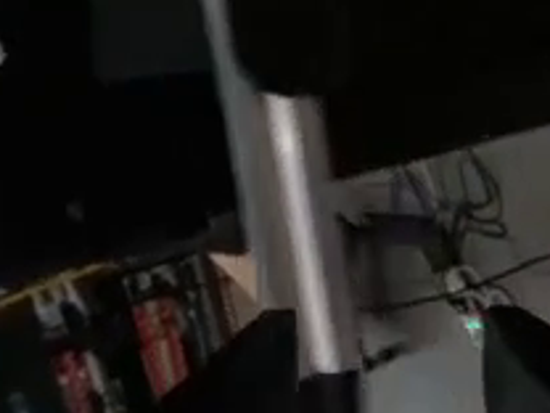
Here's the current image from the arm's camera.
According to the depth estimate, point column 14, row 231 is 217 mm from the camera.
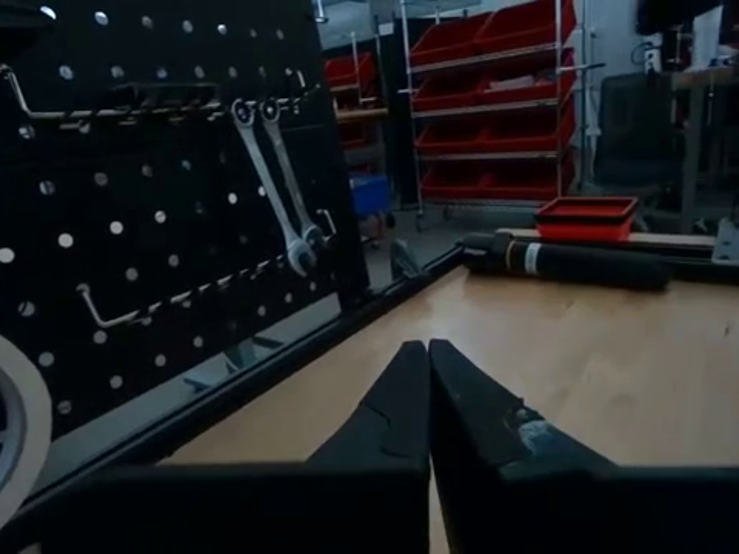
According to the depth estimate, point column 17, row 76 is 287 mm from the camera.
